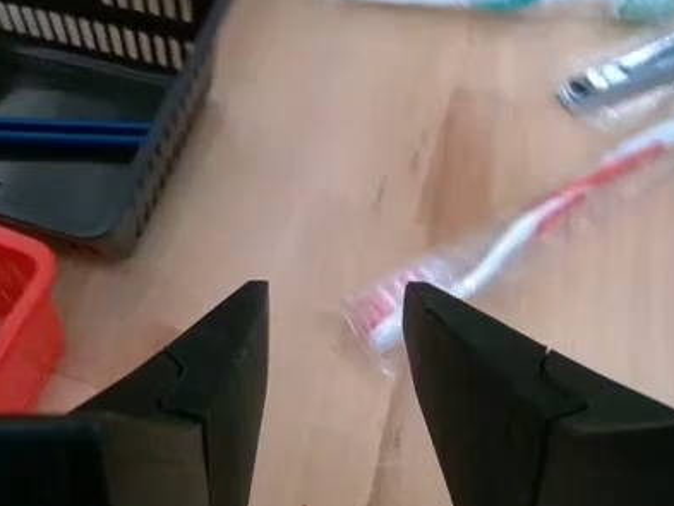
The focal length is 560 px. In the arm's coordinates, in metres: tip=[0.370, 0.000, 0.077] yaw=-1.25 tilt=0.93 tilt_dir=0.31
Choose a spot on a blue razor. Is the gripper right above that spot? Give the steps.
Blue razor: at (11, 131)
Spot straight below the gripper: (317, 414)
Offset right in the image ≈ -0.121 m
Offset up in the image ≈ 0.106 m
Image right, in the arm's axes = (cos(yaw), sin(yaw)) = (cos(-1.25), sin(-1.25)) = (0.315, -0.949)
Image up, in the arm's axes = (-sin(yaw), cos(yaw)) = (0.949, 0.315)
Move = offset right * image right + offset up * image up = -0.121 * (0.315, -0.949) + 0.106 * (0.949, 0.315) = (0.062, 0.148) m
Goal = tip + move = (0.370, 0.000) + (0.062, 0.148) = (0.432, 0.148) m
Distance to move = sqrt(0.062^2 + 0.148^2) = 0.160 m
Lined up (within 0.02 m)? 0.160 >= 0.02, so no
